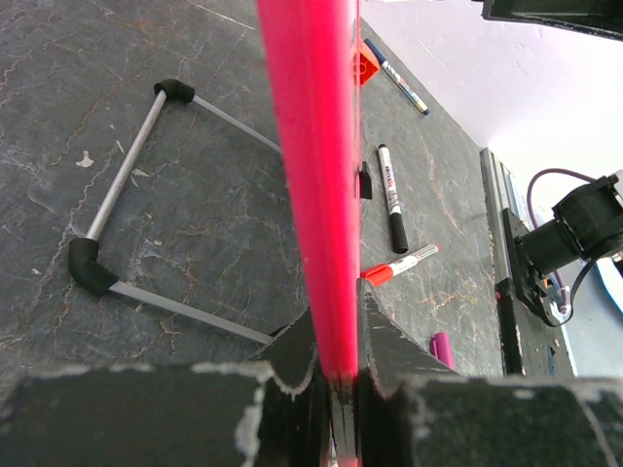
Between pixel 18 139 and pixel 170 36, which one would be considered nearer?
pixel 18 139

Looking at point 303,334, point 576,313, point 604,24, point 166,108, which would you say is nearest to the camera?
point 303,334

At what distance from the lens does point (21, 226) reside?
0.180 m

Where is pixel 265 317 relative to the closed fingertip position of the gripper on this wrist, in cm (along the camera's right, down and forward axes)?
(-3.7, 2.7, 8.6)

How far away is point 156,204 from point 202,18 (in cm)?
20.4

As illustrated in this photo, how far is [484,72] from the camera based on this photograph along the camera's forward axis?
0.711 meters

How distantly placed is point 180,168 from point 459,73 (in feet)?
2.060

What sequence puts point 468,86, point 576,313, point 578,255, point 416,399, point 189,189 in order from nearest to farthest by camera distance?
point 416,399 < point 189,189 < point 578,255 < point 576,313 < point 468,86

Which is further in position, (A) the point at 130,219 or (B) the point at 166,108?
(B) the point at 166,108

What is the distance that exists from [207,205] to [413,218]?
23.4 centimetres

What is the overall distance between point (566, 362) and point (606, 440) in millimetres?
550

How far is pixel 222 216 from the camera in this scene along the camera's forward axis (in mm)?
254

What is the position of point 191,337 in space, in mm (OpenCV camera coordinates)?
(-55, 48, 202)

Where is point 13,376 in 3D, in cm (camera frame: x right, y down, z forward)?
(-10.1, 4.9, 15.3)

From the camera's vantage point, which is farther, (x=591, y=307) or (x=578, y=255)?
(x=591, y=307)

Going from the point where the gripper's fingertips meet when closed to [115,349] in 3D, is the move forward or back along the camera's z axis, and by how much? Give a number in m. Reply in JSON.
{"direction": "forward", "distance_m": 0.029}

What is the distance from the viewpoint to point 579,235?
0.486 meters

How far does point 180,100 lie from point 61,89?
0.071 m

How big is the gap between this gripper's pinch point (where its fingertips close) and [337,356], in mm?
75

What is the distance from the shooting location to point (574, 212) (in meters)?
0.491

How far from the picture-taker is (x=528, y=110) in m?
0.734

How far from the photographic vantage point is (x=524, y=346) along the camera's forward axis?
1.407 feet

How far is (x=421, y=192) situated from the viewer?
0.469 meters

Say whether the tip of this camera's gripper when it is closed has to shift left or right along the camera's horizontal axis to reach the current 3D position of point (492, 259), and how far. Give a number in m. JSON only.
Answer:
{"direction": "right", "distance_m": 0.212}

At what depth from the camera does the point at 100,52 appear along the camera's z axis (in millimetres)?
259

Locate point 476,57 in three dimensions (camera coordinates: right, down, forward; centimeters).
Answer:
(28.4, -30.2, 69.9)

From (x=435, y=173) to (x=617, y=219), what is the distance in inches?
8.55
